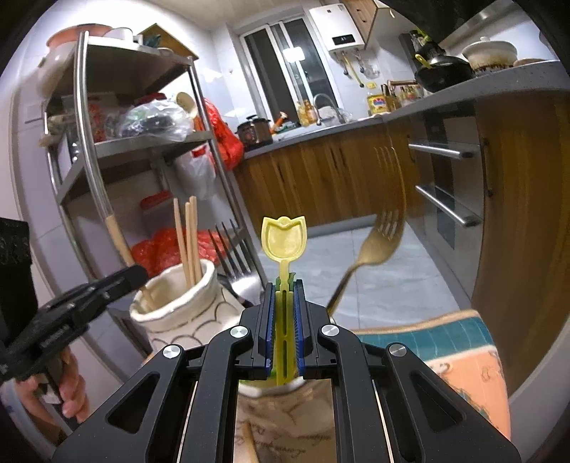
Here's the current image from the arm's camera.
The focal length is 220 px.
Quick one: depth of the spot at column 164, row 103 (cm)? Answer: roughly 48.5 centimeters
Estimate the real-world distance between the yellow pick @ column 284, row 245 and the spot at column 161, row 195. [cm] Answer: roughly 83.8 centimeters
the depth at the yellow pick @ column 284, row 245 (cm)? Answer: roughly 14.1 centimeters
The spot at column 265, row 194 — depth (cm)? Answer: roughly 167.5 centimeters
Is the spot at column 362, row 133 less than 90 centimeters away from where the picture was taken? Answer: no
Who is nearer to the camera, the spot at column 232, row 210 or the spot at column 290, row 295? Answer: the spot at column 290, row 295
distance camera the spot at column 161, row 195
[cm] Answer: roughly 78.4 centimeters
